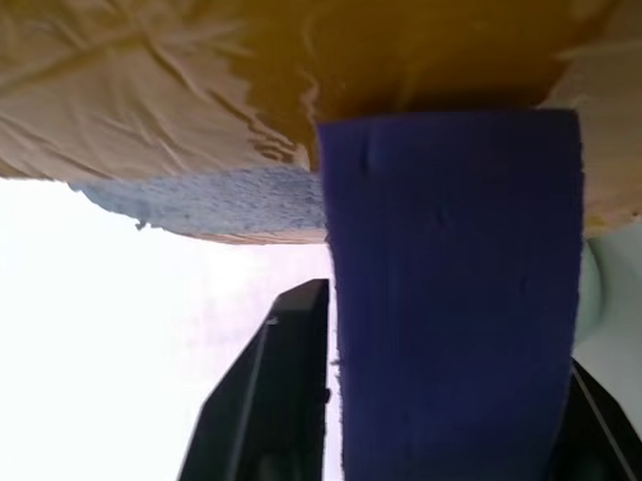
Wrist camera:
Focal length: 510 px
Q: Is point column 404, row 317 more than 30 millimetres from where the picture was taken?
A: Yes.
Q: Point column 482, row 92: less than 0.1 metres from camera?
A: Yes.
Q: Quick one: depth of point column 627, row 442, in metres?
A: Roughly 0.062 metres.
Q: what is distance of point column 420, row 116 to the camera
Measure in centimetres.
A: Roughly 5.8 centimetres.
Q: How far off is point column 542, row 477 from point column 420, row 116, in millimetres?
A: Roughly 51 millimetres.
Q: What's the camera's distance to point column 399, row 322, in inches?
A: Roughly 2.3 inches.
